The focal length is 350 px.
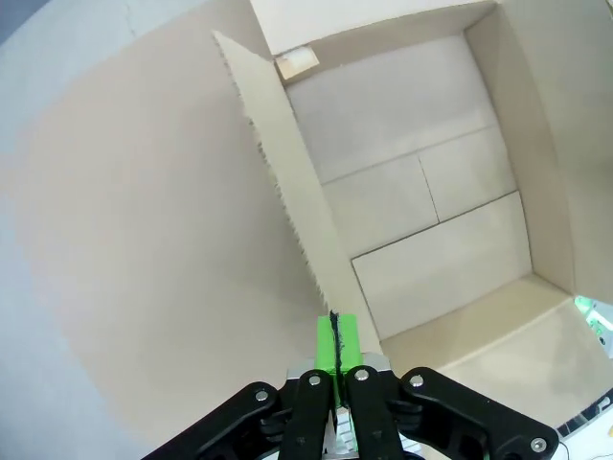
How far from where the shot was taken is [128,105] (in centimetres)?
38.9

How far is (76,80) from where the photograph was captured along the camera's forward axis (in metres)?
0.381

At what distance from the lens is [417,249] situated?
419mm

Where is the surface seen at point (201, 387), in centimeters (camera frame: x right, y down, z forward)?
(-15.2, 22.9, 46.7)

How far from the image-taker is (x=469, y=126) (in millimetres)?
390

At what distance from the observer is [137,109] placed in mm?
390

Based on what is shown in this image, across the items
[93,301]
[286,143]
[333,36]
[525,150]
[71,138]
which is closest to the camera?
[286,143]

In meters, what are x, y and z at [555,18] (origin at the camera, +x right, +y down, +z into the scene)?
(0.235, -0.201, 0.215)

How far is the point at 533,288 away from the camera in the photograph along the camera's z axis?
393 mm

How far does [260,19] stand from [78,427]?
741mm

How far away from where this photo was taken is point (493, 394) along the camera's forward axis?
0.304m

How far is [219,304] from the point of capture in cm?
43.8

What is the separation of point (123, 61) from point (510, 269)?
0.599m

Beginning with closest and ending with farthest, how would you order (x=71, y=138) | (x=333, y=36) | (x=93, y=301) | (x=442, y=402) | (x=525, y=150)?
(x=442, y=402), (x=333, y=36), (x=525, y=150), (x=71, y=138), (x=93, y=301)

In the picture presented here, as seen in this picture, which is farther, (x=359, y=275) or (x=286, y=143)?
(x=359, y=275)

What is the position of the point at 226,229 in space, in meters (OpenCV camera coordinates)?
(-0.095, -0.005, 0.419)

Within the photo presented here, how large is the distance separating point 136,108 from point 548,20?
1.570ft

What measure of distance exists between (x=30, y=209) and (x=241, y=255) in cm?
35.3

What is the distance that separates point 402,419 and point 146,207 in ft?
1.333

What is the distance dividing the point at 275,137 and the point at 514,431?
0.192 meters

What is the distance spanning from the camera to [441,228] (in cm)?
41.3

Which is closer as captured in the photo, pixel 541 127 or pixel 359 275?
pixel 541 127

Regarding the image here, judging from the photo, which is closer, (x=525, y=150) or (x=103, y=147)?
(x=525, y=150)
